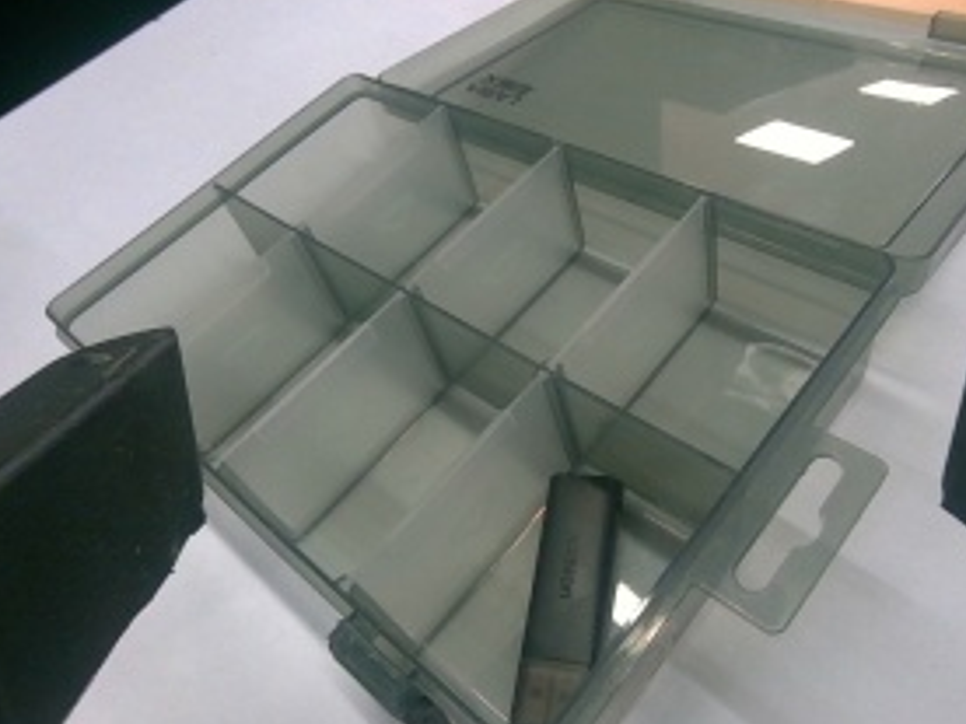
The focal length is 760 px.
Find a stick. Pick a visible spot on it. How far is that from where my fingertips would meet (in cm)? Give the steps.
Where the fingertips would meet: pixel (577, 411), depth ~ 11.2 cm
Stick: pixel (568, 603), depth ~ 16.8 cm
Forward = object depth - fingertip depth = 16.8 - 11.2 = 5.6 cm
Right of the fingertips ~ 0.3 cm
Down from the fingertips ~ 4.6 cm
Straight-line distance = sqrt(forward**2 + right**2 + down**2) = sqrt(5.6**2 + 0.3**2 + 4.6**2) = 7.3 cm
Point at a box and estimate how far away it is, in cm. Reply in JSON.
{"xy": [477, 386], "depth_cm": 20.9}
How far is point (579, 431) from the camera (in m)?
0.181
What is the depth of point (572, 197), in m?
0.228
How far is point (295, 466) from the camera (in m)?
0.190
